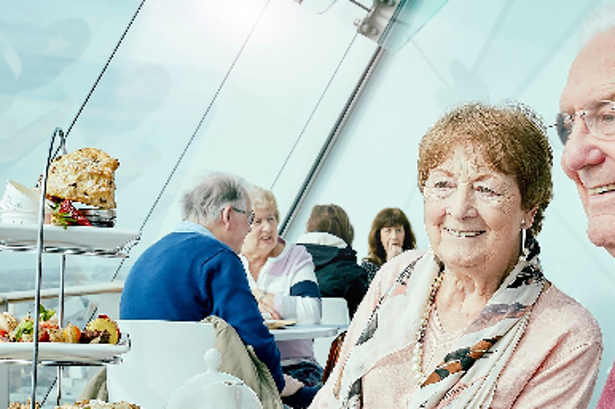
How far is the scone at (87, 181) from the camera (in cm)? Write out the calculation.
Opposite edges: (47, 179), (115, 179)
Actual size ≈ 10.5 cm
Size in the image = 115 - 47 = 68 px
Focal length ≈ 900 px
Distance = focal length * actual size / size in the image = 900 * 10.5 / 68 = 139.0 cm
